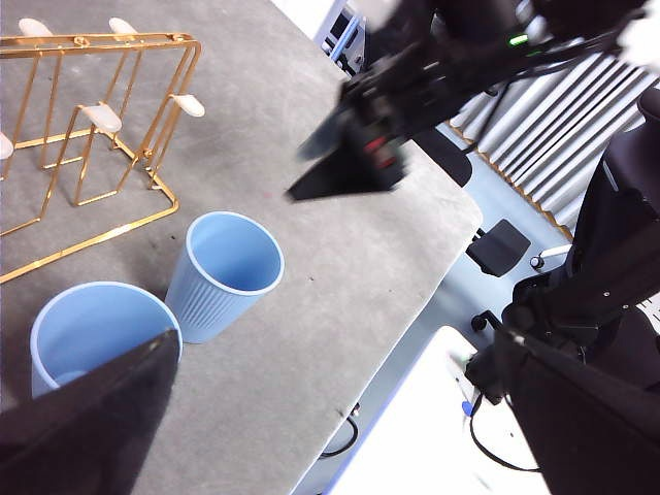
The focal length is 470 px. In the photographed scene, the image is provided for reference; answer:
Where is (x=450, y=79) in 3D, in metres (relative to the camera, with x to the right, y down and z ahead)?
(0.070, -0.106, 0.294)

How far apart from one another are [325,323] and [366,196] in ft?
0.916

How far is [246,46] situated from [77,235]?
0.524 metres

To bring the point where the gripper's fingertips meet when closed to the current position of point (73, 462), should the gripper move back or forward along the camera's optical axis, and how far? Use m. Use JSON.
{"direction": "back", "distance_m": 0.046}

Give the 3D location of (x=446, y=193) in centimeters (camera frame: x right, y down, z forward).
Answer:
(21.1, -10.7, 91.4)

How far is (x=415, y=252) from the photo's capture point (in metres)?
0.724

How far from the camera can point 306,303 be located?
53.6 cm

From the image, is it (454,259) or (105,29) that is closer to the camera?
(105,29)

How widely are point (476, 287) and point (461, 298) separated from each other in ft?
0.622

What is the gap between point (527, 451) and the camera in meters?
0.593

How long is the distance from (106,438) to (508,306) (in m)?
0.548

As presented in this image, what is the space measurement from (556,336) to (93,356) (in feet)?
1.554

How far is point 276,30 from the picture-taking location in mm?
930

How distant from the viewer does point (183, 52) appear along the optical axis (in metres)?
0.702

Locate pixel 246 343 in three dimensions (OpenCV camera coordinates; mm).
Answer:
(-89, 94, 460)

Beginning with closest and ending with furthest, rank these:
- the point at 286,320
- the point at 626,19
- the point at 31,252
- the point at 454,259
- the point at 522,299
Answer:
the point at 626,19 < the point at 31,252 < the point at 286,320 < the point at 522,299 < the point at 454,259

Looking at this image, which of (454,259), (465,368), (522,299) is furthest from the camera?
(454,259)

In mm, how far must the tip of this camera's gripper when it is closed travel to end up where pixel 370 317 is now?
452

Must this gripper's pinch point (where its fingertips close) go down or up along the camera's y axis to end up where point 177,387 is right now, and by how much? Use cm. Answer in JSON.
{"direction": "down", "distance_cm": 9.1}

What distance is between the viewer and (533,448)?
0.371ft

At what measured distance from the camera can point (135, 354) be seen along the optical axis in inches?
4.41

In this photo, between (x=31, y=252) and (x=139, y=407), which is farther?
(x=31, y=252)

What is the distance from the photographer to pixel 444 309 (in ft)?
7.080

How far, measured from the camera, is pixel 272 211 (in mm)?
599

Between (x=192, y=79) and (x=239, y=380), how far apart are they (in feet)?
1.484

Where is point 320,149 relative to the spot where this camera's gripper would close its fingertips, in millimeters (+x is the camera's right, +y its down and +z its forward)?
(-13, -101, 215)

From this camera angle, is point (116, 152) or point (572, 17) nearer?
point (572, 17)
